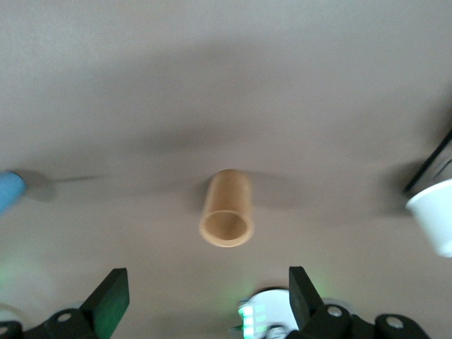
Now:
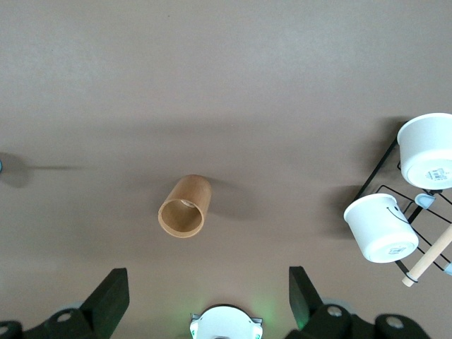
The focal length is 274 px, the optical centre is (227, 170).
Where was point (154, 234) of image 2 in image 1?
[193, 231]
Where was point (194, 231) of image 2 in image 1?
[241, 238]
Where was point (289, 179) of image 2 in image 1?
[338, 162]
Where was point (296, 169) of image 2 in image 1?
[347, 151]
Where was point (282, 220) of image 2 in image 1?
[331, 205]
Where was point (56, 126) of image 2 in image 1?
[69, 135]
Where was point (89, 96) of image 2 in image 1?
[97, 98]
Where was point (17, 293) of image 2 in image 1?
[71, 292]
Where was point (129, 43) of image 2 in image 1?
[131, 28]
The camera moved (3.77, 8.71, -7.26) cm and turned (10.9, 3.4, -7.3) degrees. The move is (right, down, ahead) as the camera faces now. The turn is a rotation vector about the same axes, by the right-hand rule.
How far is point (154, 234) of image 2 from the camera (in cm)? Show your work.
Match in image 1: (193, 231)
Lens distortion: small
Without the rotation = (193, 231) rotated by (-10.9, -3.4, 7.3) degrees = (162, 283)
Parallax in y = 283 − 234 = 49 px
Pixels from centre = 283 − 170 = 113 px
Depth = (focal length × move down − pixels from centre × move ahead) / parallax = (274 × 8.71 − 113 × (-7.26)) / 49 = (2386.54 − (-820.38)) / 49 = 3206.92 / 49 = 65.4 cm
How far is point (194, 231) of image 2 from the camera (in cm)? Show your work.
Match in image 1: (241, 238)
Lens distortion: small
Without the rotation = (241, 238) rotated by (-10.9, -3.4, 7.3) degrees = (212, 297)
Parallax in y = 297 − 231 = 66 px
Pixels from centre = 297 − 170 = 127 px
Depth = (focal length × move down − pixels from centre × move ahead) / parallax = (274 × 8.71 − 127 × (-7.26)) / 66 = (2386.54 − (-922.02)) / 66 = 3308.56 / 66 = 50.1 cm
